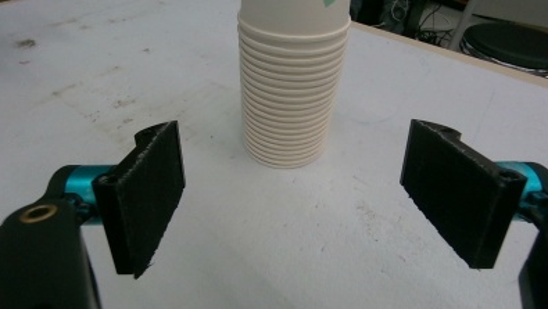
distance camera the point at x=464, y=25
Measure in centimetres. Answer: around 154.4 cm
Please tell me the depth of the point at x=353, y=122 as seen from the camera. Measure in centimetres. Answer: around 28.8 cm
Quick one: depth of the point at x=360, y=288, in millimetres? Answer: around 177 mm
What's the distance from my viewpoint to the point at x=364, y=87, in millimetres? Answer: around 334 mm
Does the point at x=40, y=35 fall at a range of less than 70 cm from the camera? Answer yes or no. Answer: yes
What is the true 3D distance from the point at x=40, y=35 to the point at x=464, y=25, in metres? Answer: around 1.791 m
